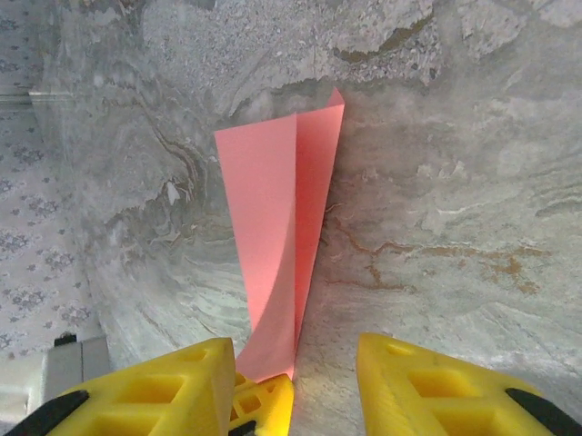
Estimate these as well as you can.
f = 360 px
true distance the spot at (285,252) to the spot at (312,293): 25 millimeters
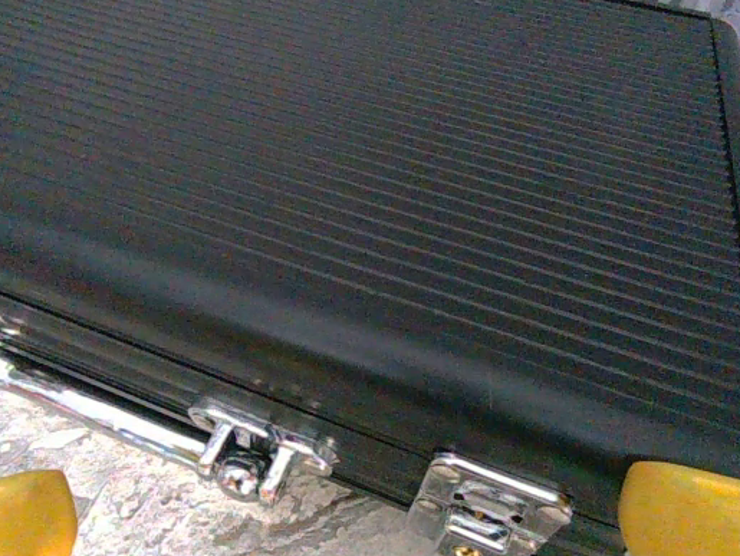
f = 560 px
true distance the spot at (22,325) to the spot at (579,266): 129 millimeters
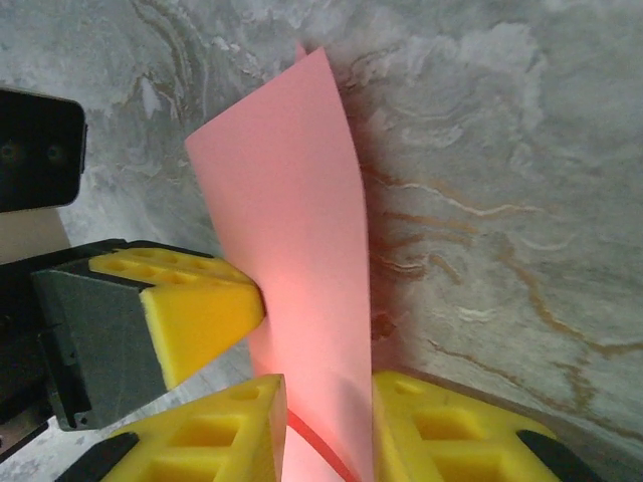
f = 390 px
true distance the spot at (350,248) to the spot at (378,68): 42 millimeters
